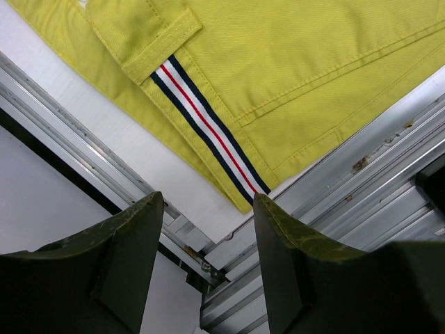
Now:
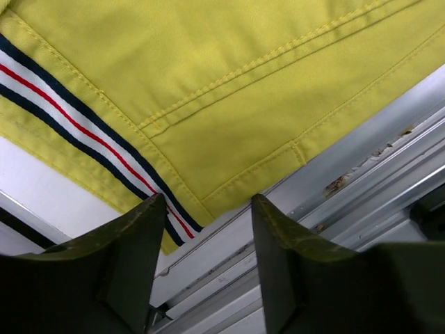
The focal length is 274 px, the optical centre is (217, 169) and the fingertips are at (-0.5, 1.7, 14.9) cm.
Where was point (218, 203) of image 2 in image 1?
[284, 171]
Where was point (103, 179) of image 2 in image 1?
[205, 156]
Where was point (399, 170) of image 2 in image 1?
[404, 152]
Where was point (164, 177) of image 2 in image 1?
[248, 155]
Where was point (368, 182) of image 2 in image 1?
[382, 162]
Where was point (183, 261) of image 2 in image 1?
[246, 226]
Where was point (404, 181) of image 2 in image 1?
[408, 160]
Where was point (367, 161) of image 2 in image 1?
[382, 146]
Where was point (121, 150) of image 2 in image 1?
[222, 135]
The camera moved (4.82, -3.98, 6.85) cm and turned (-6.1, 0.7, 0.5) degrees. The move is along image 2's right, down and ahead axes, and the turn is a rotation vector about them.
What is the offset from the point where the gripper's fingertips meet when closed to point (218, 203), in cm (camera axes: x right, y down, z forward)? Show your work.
In image 1: (284, 171)
Lens distortion: small
With the camera's turn undone = (284, 171) rotated by (6.1, -0.7, -0.5) degrees = (281, 141)
Disparity in x = 281 - 218 = 63 px
Pixels from centre = 281 - 217 = 64 px
Depth = (focal length * move right - pixels from centre * move ahead) / disparity = (274 * 4.82 - 64 * 6.85) / 63 = (1320.68 - 438.4) / 63 = 882.28 / 63 = 14.0 cm
Right of the camera = (x - centre x) * depth / focal length = (218 - 217) * 14.0 / 274 = 0.1 cm
Down from the camera = (y - centre y) * depth / focal length = (203 - 169) * 14.0 / 274 = 1.7 cm
Offset = (right, down, depth) - fingertips = (0.1, 1.7, 14.0) - (-0.5, 1.7, 14.9) = (0.6, 0.0, -0.9) cm
Is that point where the fingertips would close? yes
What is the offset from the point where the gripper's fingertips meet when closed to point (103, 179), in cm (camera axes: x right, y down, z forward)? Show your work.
In image 1: (205, 156)
Lens distortion: small
With the camera's turn undone = (205, 156) rotated by (6.1, -0.7, -0.5) degrees = (201, 127)
Disparity in x = 201 - 103 = 98 px
Pixels from centre = 201 - 217 = -16 px
Depth = (focal length * move right - pixels from centre * move ahead) / disparity = (274 * 4.82 - (-16) * 6.85) / 98 = (1320.68 - (-109.6)) / 98 = 1430.28 / 98 = 14.6 cm
Right of the camera = (x - centre x) * depth / focal length = (103 - 217) * 14.6 / 274 = -6.1 cm
Down from the camera = (y - centre y) * depth / focal length = (179 - 169) * 14.6 / 274 = 0.5 cm
Offset = (right, down, depth) - fingertips = (-6.1, 0.5, 14.6) - (-0.5, 1.7, 14.9) = (-5.6, -1.2, -0.3) cm
Is that point where the fingertips would close? no
